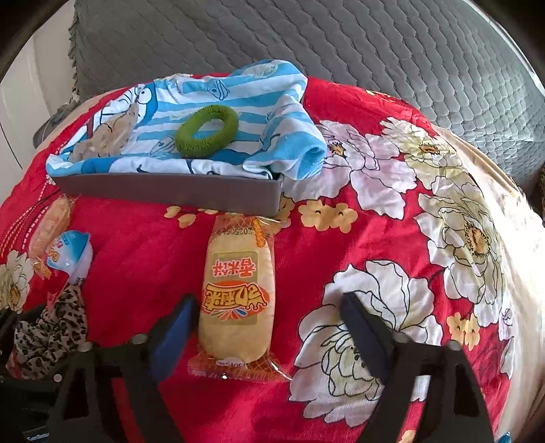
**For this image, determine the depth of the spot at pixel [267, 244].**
11.7 cm or so.

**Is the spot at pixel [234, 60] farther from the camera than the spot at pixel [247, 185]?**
Yep.

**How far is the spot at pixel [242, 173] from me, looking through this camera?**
Roughly 12.6 cm.

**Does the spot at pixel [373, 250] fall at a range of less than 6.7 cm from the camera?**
Nope.

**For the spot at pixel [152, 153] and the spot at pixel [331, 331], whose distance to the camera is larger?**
The spot at pixel [152, 153], I'd say.

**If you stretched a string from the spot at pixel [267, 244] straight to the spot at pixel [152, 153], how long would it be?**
I'd say 18.3 cm.

